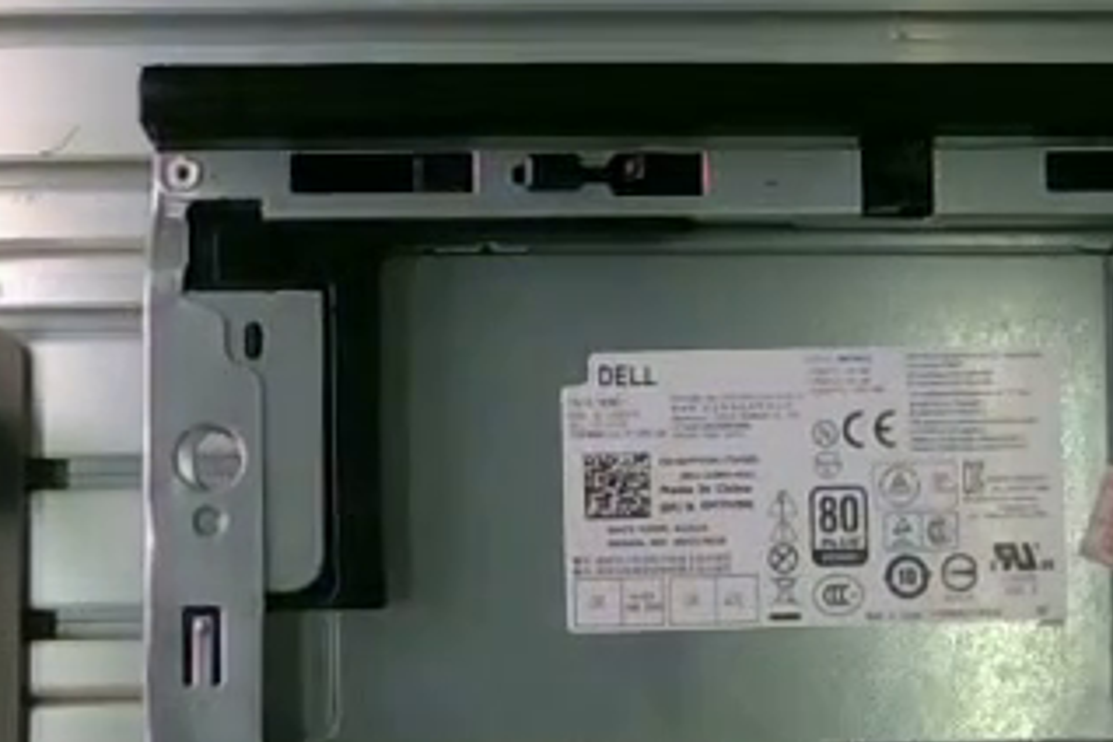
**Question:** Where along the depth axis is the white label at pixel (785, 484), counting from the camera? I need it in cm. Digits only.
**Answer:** 21.2

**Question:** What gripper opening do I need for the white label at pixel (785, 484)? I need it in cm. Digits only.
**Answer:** 4.2

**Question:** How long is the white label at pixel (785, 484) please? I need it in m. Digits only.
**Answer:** 0.077

